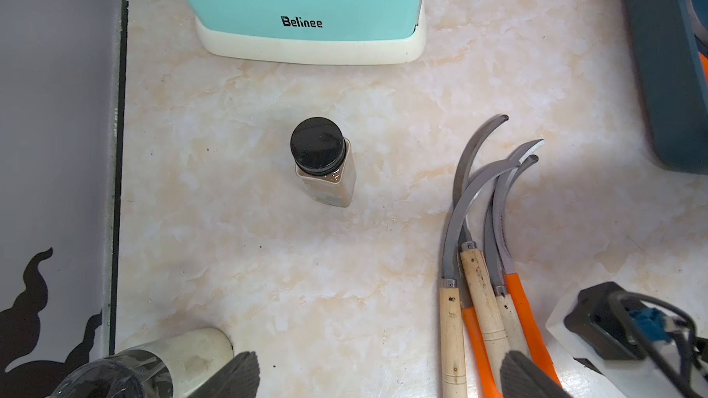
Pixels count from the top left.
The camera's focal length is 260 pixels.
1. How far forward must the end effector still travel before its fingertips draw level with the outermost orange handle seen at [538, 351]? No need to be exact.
12 cm
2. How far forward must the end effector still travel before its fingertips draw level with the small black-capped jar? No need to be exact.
14 cm
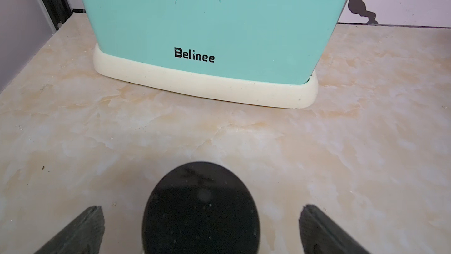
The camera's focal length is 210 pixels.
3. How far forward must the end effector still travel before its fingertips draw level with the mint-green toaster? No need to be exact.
13 cm
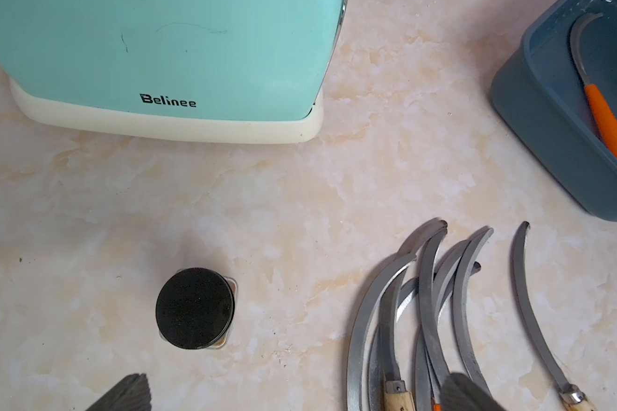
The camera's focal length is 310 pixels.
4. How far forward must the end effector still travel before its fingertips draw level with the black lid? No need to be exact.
7 cm
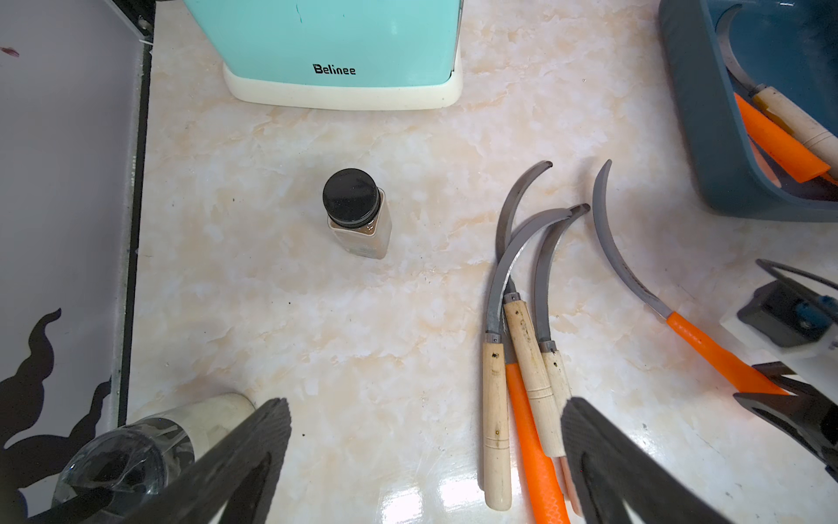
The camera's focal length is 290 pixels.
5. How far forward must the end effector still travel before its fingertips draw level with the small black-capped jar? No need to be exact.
15 cm
